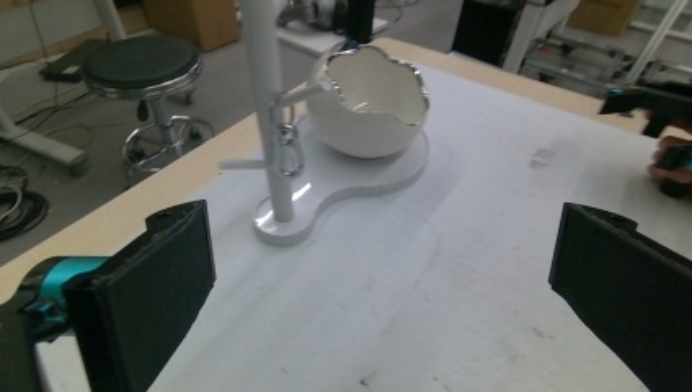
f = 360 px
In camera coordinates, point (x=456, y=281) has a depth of 30.9 centimetres.
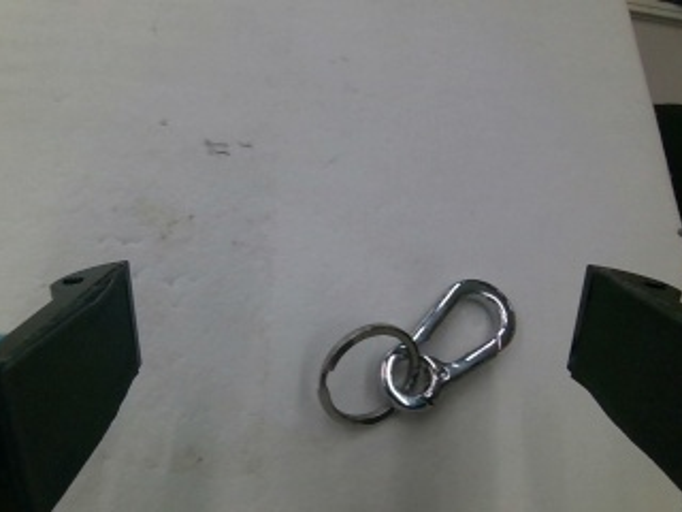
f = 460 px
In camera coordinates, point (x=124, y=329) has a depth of 8.6 centimetres.
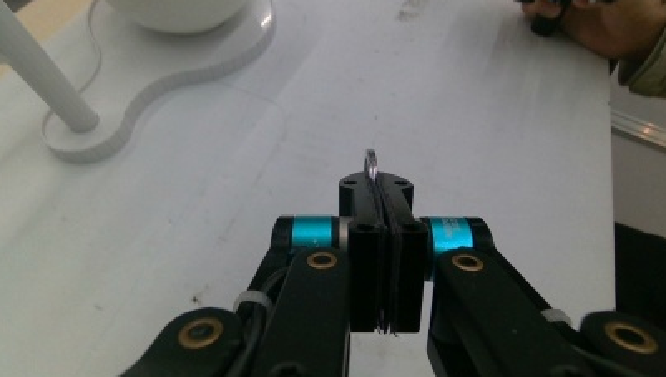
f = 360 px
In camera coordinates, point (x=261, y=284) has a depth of 7.5 centimetres.
